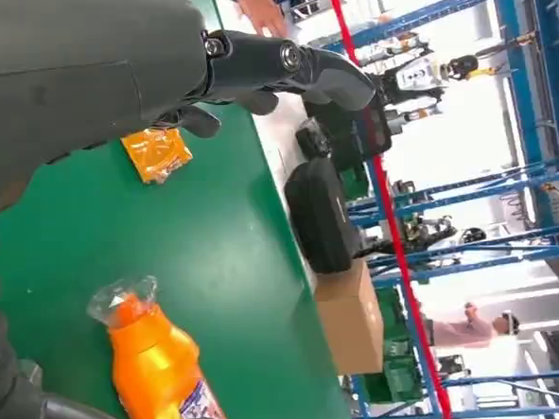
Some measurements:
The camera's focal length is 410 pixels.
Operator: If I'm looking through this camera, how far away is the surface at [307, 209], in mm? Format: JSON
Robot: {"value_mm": 958}
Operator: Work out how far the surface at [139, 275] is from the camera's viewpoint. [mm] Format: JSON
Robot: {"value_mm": 428}
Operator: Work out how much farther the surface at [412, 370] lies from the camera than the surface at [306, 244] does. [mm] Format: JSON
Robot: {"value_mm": 1776}
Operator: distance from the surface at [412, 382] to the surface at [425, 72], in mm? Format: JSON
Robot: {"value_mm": 2199}
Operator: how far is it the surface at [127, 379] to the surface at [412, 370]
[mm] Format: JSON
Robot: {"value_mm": 2809}
